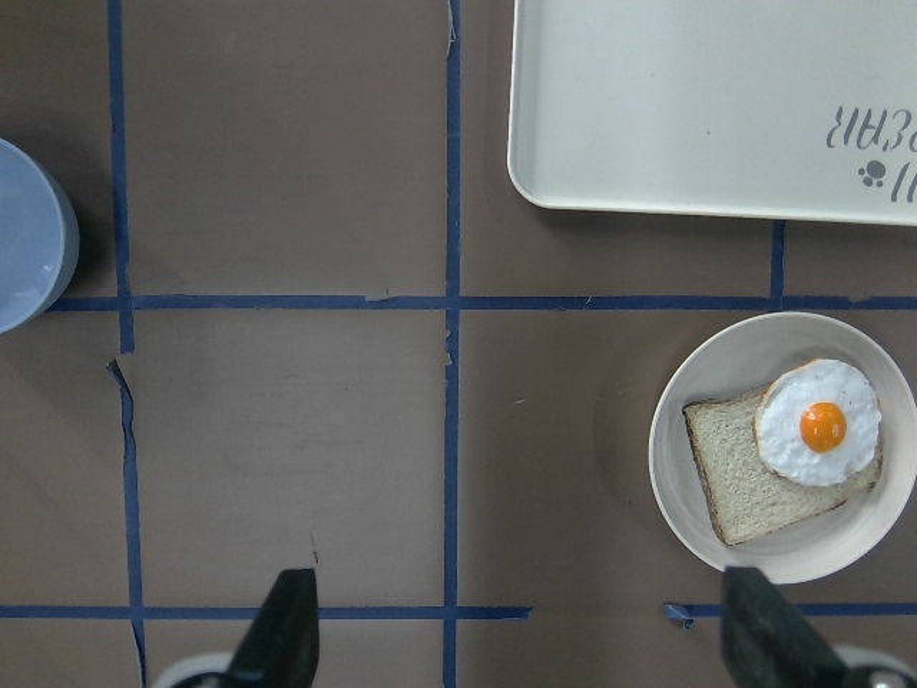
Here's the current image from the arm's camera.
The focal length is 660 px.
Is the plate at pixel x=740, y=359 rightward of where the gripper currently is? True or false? true
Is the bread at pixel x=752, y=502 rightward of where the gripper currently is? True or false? true
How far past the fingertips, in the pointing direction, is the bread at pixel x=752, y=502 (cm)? Approx. 32.0 cm.
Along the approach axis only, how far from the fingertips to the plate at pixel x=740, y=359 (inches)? The plate at pixel x=740, y=359 is 13.1 in ahead.
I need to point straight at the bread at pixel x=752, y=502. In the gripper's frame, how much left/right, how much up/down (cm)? Go 19.8 cm to the right and 9.3 cm down.
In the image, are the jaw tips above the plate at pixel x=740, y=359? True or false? False.
